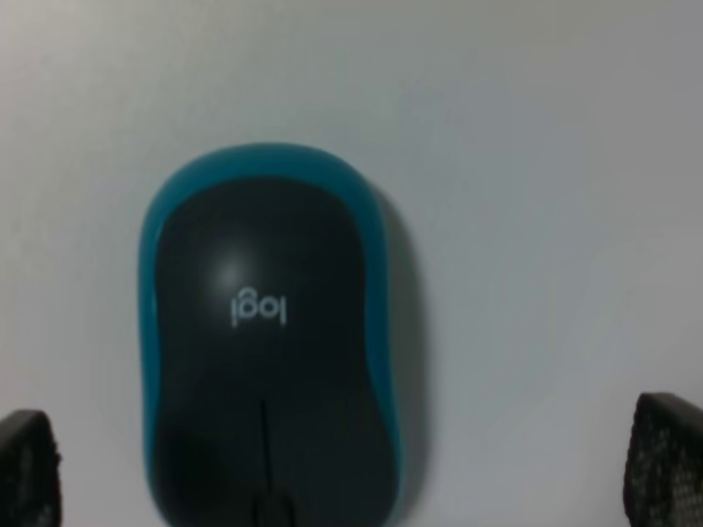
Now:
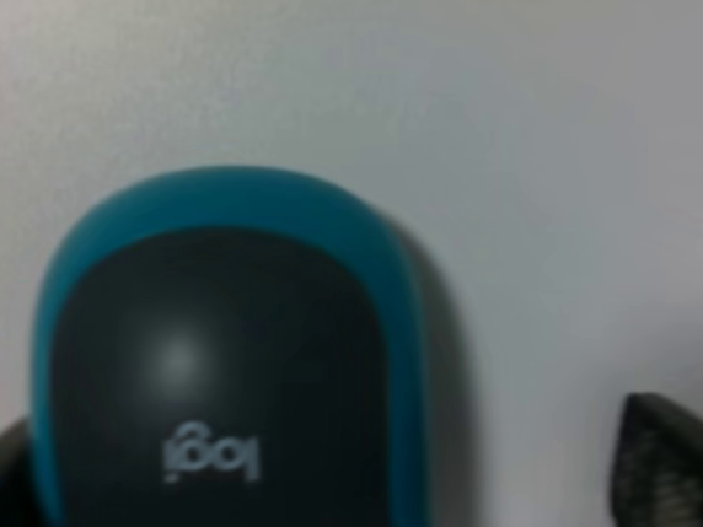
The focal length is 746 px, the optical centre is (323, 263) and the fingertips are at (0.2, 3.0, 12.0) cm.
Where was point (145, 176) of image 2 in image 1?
[206, 151]
